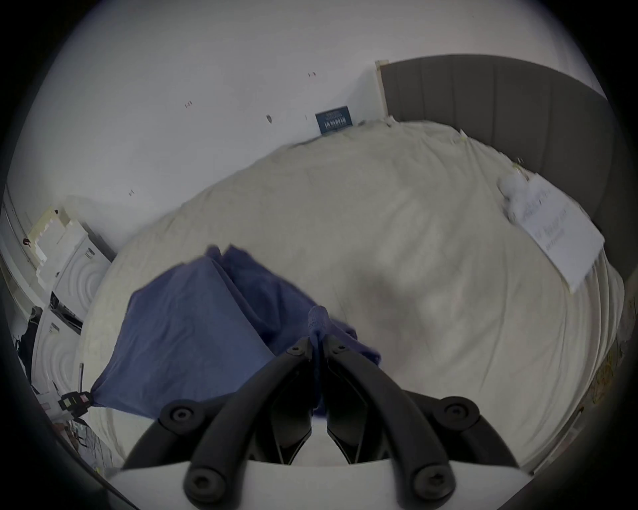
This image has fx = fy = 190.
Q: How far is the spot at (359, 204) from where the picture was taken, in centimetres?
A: 33.1
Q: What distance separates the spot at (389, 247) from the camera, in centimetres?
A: 25.5
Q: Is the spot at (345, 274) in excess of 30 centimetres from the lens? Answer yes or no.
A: no
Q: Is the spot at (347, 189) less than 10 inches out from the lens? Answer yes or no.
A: no
